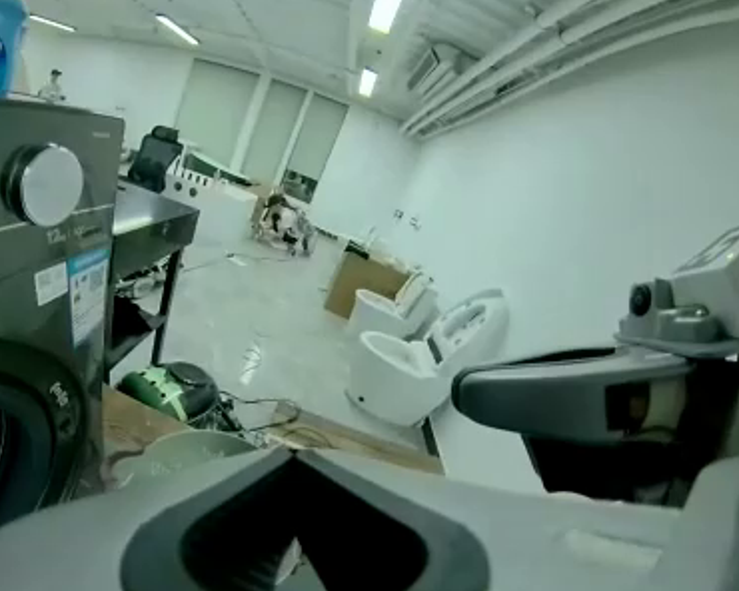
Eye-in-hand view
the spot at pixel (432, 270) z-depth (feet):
9
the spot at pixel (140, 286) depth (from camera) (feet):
5
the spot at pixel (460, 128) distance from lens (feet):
12
